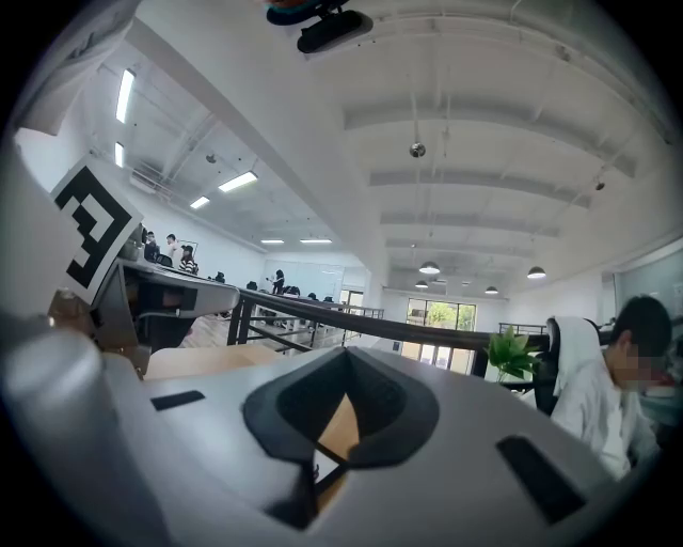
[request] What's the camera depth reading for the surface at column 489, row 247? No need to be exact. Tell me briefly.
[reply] I'd say 4.2 meters.
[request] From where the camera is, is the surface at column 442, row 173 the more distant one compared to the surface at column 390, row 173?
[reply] no
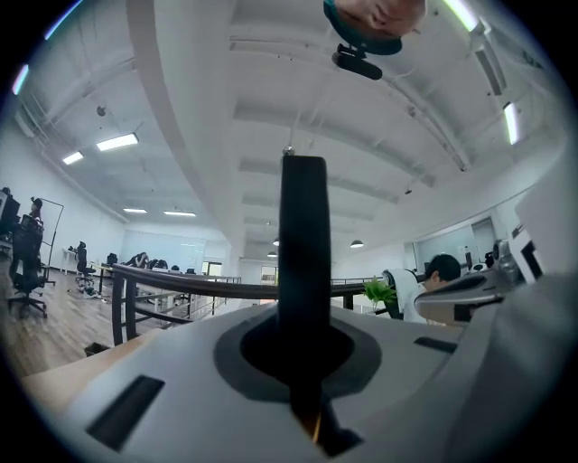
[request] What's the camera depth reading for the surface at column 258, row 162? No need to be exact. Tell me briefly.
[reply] I'd say 3.1 meters.
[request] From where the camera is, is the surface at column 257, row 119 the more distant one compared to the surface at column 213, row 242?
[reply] no
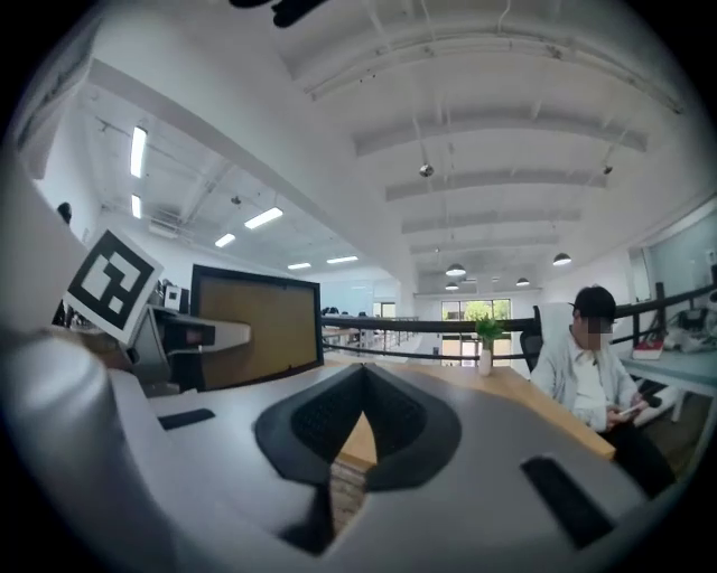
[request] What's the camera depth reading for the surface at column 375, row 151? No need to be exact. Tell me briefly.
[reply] I'd say 2.3 meters.
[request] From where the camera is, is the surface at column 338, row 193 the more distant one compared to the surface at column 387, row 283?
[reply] no
